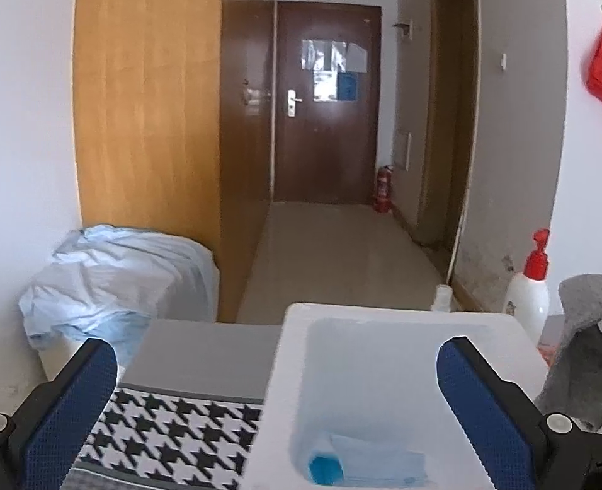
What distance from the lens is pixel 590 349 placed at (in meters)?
0.125

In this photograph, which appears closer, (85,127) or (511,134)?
(85,127)

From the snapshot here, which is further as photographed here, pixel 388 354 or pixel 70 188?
pixel 70 188

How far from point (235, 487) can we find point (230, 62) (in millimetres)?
1451

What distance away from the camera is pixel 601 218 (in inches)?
50.29

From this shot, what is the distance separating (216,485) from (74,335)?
0.900 m

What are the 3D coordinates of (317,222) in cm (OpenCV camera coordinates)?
(14.1, -19.7, 339.2)

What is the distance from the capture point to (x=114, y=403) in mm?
369

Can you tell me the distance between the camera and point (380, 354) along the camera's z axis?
0.276m

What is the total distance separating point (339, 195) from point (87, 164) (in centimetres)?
292.5

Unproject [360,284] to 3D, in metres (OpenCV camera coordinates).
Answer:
(0.363, 0.239, 2.341)

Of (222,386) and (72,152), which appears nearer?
(222,386)

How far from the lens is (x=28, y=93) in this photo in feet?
3.107

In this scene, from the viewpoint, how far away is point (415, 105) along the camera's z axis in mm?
3001

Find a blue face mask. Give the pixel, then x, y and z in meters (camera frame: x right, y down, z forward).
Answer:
(374, 468), at (0.061, 0.178, 0.270)

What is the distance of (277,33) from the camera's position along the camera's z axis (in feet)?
11.095

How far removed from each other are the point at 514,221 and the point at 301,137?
2574 mm

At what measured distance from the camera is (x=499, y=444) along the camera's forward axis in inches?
2.89
